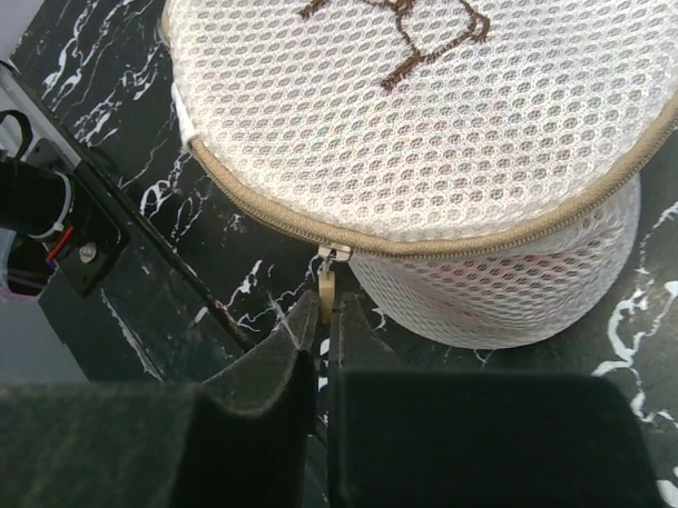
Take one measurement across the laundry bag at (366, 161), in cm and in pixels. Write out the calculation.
True size: about 12.2 cm
Edges: (199, 161), (646, 161)
Size in pixels = 646 - 199 = 447 px
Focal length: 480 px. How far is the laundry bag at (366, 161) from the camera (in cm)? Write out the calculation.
Distance = focal length * true size / size in pixels = 480 * 12.2 / 447 = 13.1 cm
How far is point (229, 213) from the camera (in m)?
0.364
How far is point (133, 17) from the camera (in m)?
0.489
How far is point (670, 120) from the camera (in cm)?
12.2
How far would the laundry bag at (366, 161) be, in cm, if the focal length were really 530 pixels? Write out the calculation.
Distance = focal length * true size / size in pixels = 530 * 12.2 / 447 = 14.5 cm
